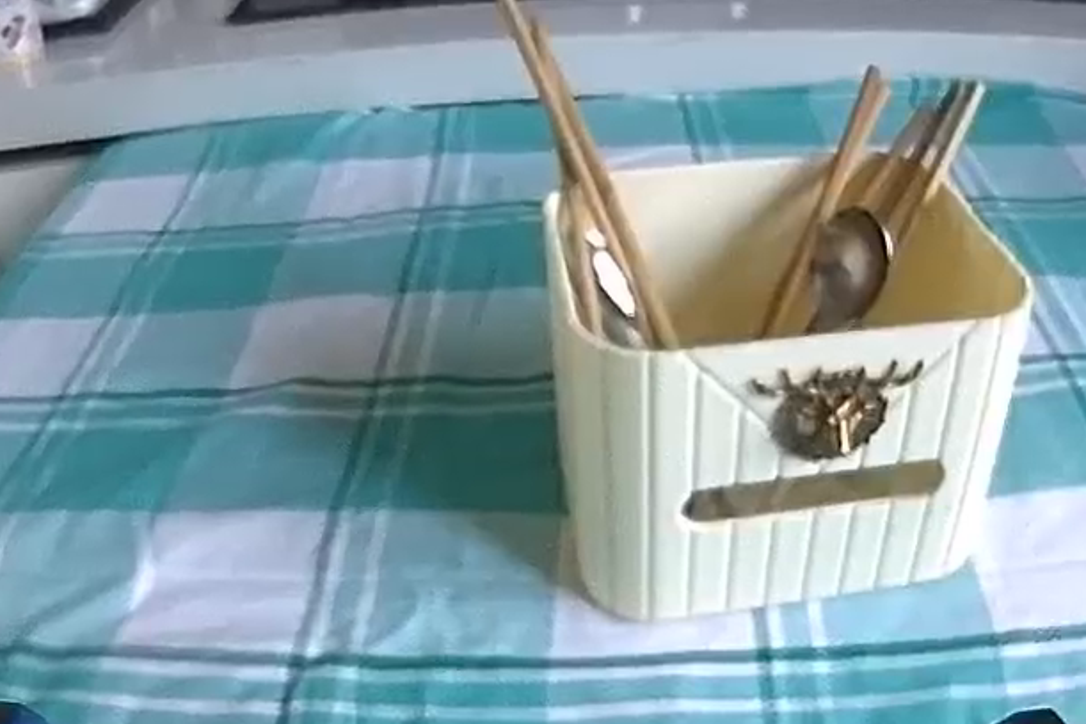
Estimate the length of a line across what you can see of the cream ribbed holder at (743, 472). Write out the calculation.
Actual size: about 17.5 cm
Edge pixels: (778, 160), (814, 596)
Size in the image = sqrt((814 - 778)^2 + (596 - 160)^2) = 437 px
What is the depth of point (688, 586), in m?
0.394
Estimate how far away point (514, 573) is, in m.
0.430
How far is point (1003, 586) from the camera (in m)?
0.400
